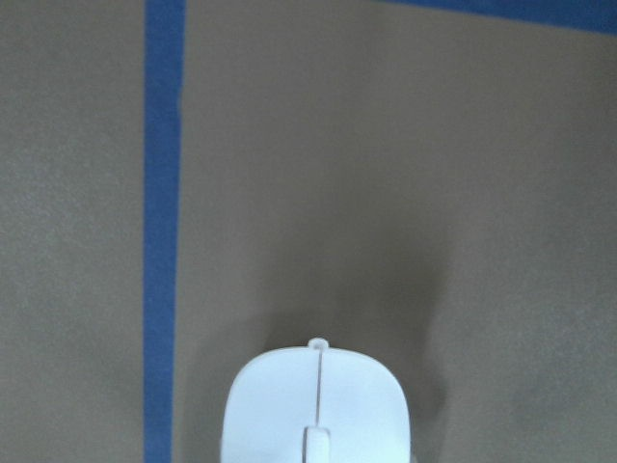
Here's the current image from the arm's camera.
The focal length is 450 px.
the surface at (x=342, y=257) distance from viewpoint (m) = 0.139
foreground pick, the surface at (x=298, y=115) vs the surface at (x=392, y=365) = surface at (x=298, y=115)
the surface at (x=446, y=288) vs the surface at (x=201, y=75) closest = surface at (x=201, y=75)
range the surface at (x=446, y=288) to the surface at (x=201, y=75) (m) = 0.097
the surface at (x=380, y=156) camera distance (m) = 0.128
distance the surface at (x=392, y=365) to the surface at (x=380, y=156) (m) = 0.073
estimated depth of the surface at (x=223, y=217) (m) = 0.136
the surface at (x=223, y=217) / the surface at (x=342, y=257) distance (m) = 0.039
